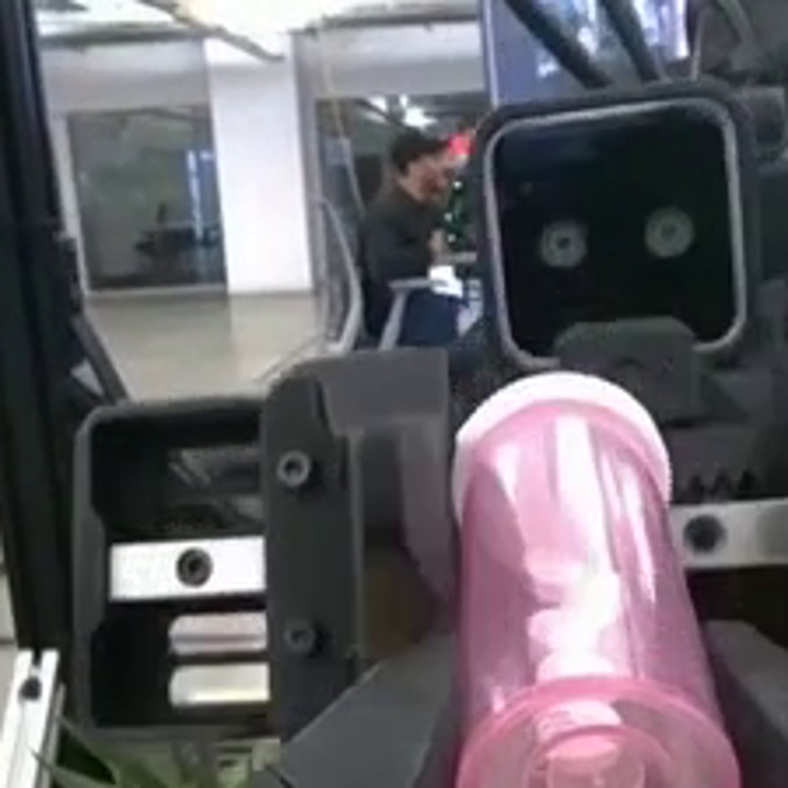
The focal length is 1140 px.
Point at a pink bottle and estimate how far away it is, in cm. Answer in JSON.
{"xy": [600, 758], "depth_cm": 8.8}
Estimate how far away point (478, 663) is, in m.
0.097
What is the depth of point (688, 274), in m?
0.201
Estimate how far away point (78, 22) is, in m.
4.551
